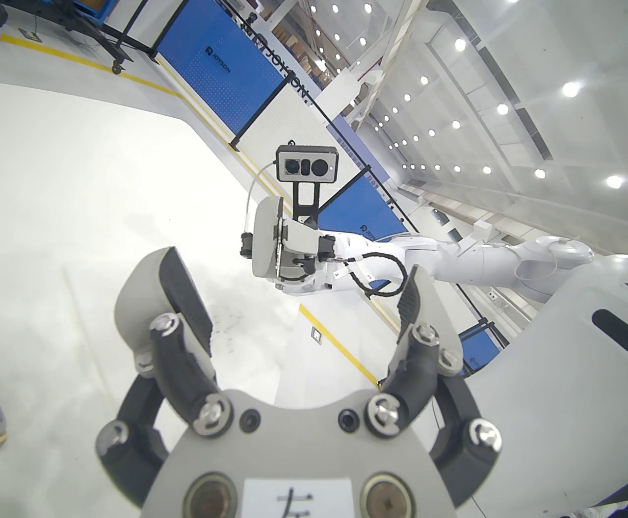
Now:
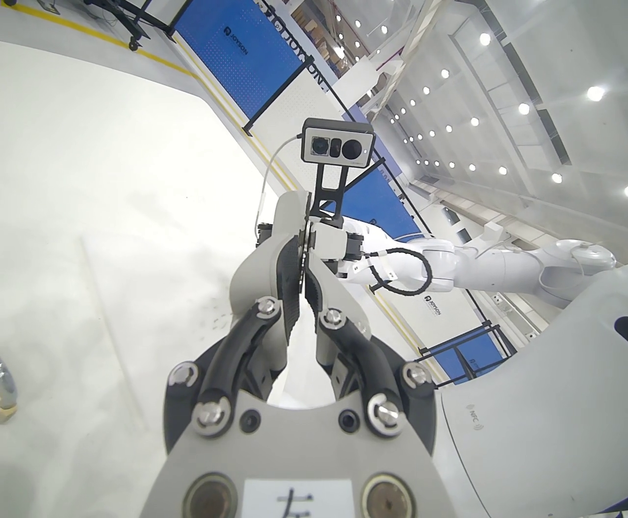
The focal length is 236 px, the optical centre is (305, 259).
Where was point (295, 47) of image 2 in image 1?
[277, 63]
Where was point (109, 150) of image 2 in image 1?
[90, 179]
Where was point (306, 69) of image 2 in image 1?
[289, 84]
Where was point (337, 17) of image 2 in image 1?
[317, 32]
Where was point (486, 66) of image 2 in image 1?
[463, 70]
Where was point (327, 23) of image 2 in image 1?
[307, 37]
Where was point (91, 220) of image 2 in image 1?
[73, 249]
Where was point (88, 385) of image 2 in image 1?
[75, 410]
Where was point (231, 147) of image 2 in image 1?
[215, 166]
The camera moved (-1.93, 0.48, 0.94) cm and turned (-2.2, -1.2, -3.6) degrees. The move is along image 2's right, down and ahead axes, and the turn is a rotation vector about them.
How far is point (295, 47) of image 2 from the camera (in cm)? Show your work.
Same point in image 1: (277, 63)
Lens distortion: too large to triangulate
Depth: about 269.8 cm
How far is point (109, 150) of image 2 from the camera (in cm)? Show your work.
Same point in image 1: (90, 179)
Lens distortion: too large to triangulate
Depth: about 30.3 cm
